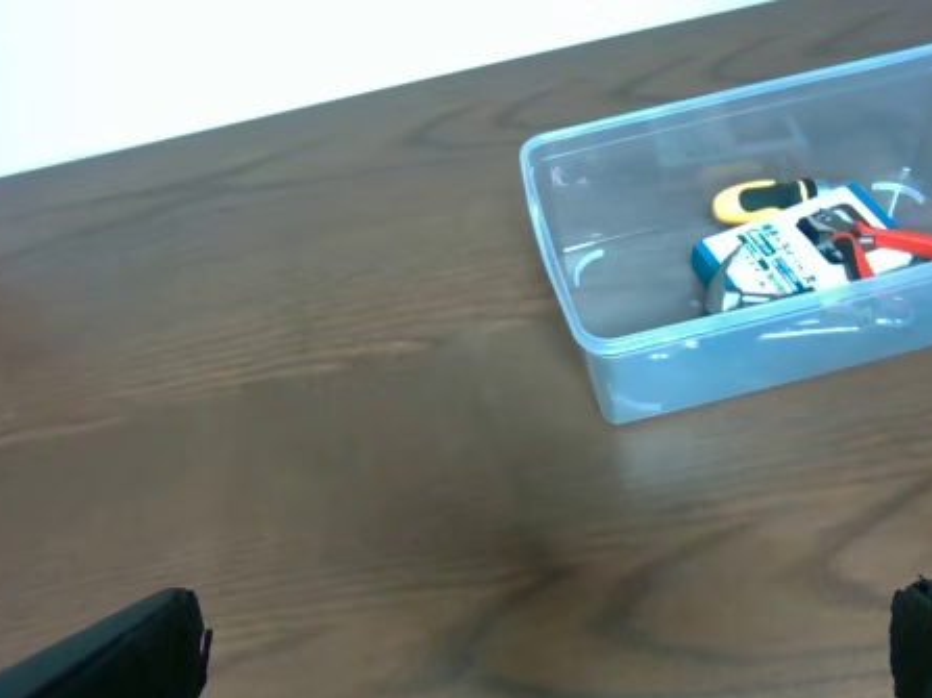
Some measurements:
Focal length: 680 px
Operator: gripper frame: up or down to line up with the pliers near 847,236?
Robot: down
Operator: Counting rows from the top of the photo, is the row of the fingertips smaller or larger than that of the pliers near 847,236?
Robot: larger
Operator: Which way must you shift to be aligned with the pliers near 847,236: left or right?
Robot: right
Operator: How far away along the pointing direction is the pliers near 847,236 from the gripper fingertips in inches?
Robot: about 14.9 in
